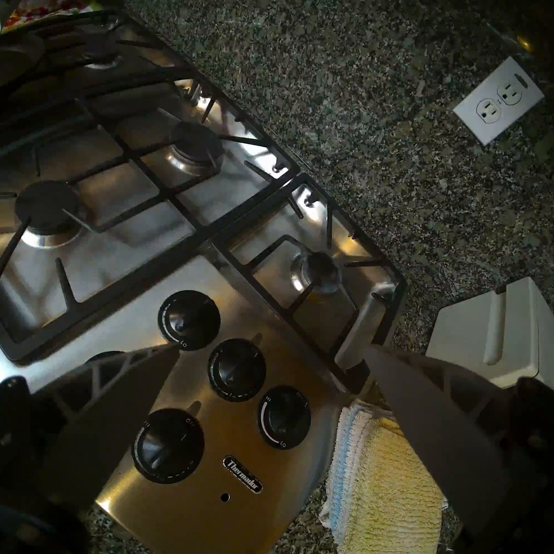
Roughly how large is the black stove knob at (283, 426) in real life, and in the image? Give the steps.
True size: about 6.8 cm
Edges: (283, 385), (283, 449)
Size in pixels = 449 - 385 = 64 px
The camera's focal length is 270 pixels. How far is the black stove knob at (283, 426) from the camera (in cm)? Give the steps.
Depth = focal length * true size / size in pixels = 270 * 6.8 / 64 = 28.7 cm
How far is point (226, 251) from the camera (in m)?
0.328
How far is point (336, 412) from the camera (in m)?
0.329
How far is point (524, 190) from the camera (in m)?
0.327
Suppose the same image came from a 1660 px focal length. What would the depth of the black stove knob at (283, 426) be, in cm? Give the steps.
Depth = focal length * true size / size in pixels = 1660 * 6.8 / 64 = 176.4 cm
